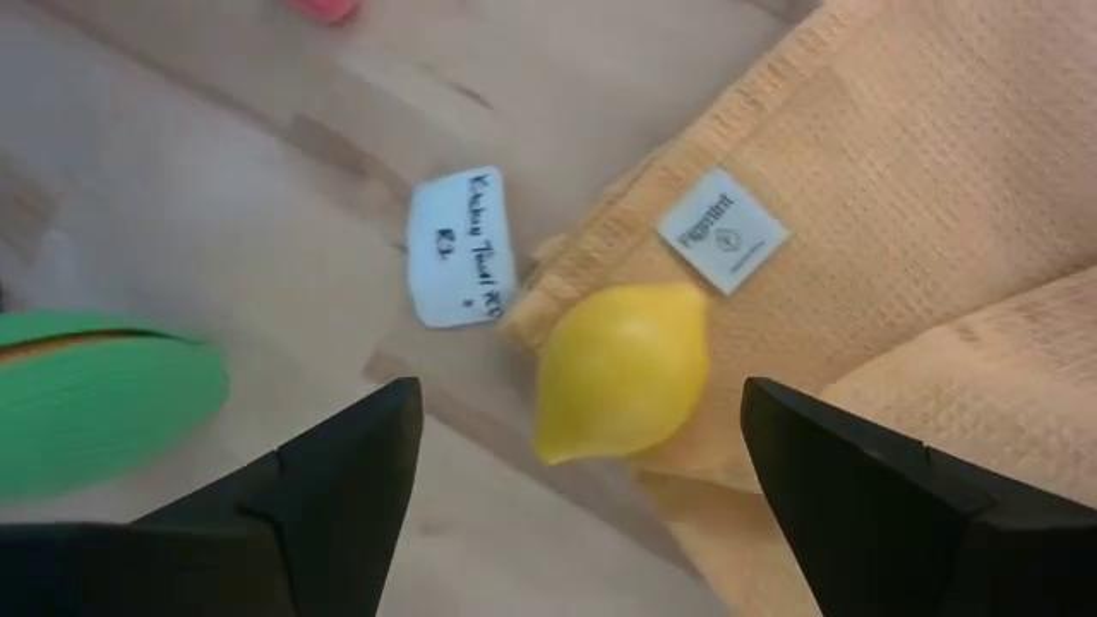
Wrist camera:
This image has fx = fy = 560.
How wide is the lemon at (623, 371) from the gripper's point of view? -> 0.045 m
